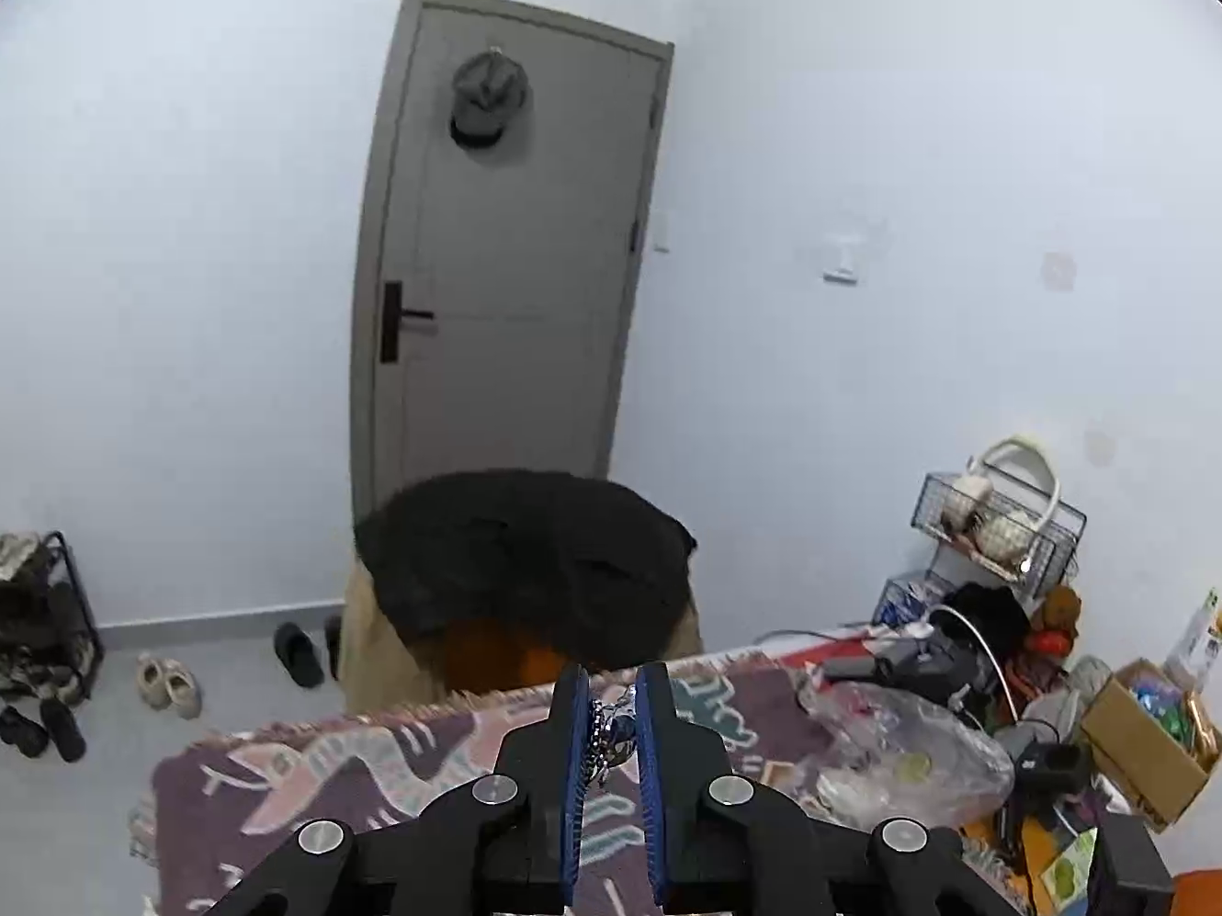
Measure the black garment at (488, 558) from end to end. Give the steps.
Real size ≈ 48.2 cm
Opposite edges: (357, 541), (688, 585)
Size in pixels = sqrt((688 - 357)^2 + (585 - 541)^2) = 334 px
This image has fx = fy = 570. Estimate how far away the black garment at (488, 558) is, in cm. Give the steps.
Depth = focal length * real size / size in pixels = 570 * 48.2 / 334 = 82.3 cm
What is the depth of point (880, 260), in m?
0.95
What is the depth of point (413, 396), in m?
1.58
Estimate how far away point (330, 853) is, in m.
0.06
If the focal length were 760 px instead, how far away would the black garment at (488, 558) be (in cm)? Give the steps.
Depth = focal length * real size / size in pixels = 760 * 48.2 / 334 = 109.7 cm
